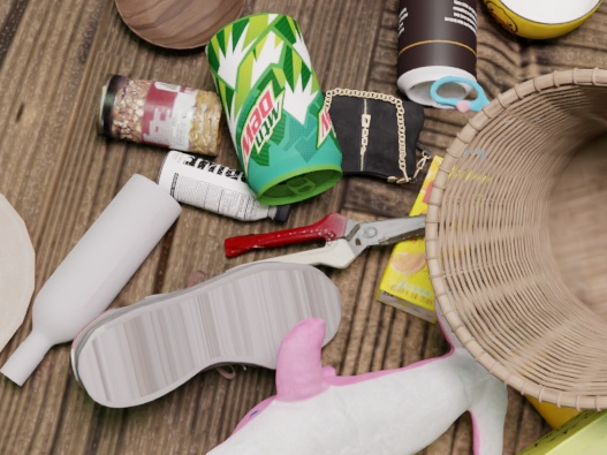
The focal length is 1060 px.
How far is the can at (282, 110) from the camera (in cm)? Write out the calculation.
Edges: (244, 16), (306, 199)
True span ≈ 16.3 cm
Span in the image = √((306 − 244)² + (199 − 16)²) = 193 px
Distance from the camera = focal length × true span ÷ span in the image = 1060 × 16.3 ÷ 193 = 89.5 cm
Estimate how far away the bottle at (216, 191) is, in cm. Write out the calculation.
Edges: (160, 169), (290, 210)
True span ≈ 11.8 cm
Span in the image = √((290 − 160)² + (210 − 169)²) = 136 px
Distance from the camera = focal length × true span ÷ span in the image = 1060 × 11.8 ÷ 136 = 92.0 cm
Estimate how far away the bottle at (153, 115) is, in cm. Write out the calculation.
Edges: (100, 103), (220, 125)
True span ≈ 10.6 cm
Span in the image = √((220 − 100)² + (125 − 103)²) = 122 px
Distance from the camera = focal length × true span ÷ span in the image = 1060 × 10.6 ÷ 122 = 92.1 cm
